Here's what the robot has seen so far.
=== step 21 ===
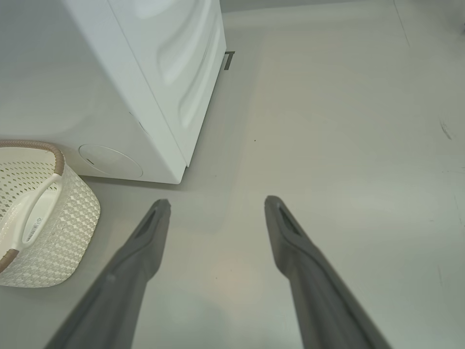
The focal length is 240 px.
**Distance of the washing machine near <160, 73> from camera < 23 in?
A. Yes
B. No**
A

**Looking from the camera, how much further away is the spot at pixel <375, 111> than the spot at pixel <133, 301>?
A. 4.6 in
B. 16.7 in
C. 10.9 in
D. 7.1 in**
B

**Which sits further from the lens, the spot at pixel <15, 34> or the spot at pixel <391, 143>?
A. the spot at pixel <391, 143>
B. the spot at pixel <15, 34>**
A

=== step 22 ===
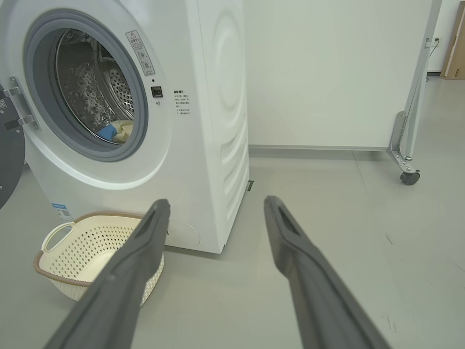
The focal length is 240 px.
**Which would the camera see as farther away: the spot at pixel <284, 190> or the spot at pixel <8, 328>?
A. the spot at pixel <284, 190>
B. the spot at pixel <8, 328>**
A

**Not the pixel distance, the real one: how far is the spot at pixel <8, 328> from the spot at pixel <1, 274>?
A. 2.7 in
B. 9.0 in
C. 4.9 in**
B

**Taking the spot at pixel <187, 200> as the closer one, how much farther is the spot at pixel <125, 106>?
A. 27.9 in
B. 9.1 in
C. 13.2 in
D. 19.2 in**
B

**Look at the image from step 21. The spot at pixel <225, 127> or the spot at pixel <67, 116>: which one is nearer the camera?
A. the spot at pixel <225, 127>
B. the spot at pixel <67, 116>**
B

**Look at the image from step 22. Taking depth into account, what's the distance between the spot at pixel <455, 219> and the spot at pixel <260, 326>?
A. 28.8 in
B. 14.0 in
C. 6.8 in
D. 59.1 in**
A

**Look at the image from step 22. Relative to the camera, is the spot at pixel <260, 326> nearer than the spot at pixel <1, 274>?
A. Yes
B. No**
A

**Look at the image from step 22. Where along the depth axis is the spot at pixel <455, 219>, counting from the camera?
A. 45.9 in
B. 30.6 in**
B

